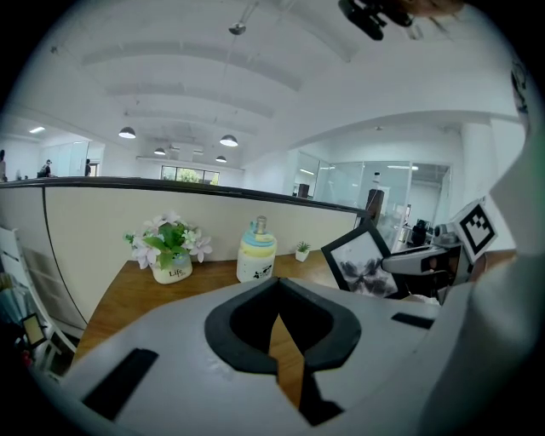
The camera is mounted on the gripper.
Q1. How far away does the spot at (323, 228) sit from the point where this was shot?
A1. 2.3 ft.

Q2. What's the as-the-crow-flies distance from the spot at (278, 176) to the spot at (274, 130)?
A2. 4.6 ft.

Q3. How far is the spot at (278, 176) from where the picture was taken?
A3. 11.2 ft.

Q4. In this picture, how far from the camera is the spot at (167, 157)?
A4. 13.1 ft.

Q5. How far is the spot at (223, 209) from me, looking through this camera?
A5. 1.4 ft.

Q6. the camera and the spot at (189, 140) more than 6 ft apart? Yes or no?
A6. Yes.

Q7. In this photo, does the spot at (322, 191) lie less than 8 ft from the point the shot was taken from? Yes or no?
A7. No.

